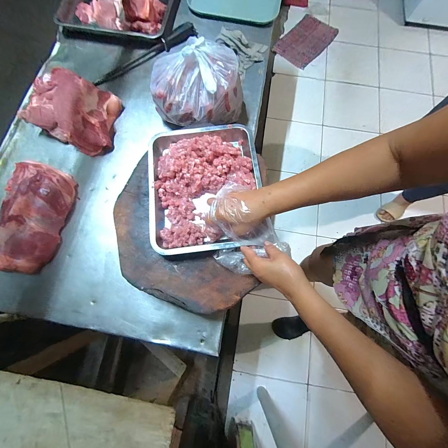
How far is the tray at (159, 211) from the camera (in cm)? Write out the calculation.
Edges: (204, 127), (204, 252)
Real size ≈ 28.6 cm
Apparent size = 252 - 127 = 125 px
Focal length ≈ 210 px
Depth = focal length * real size / apparent size = 210 * 28.6 / 125 = 48.0 cm
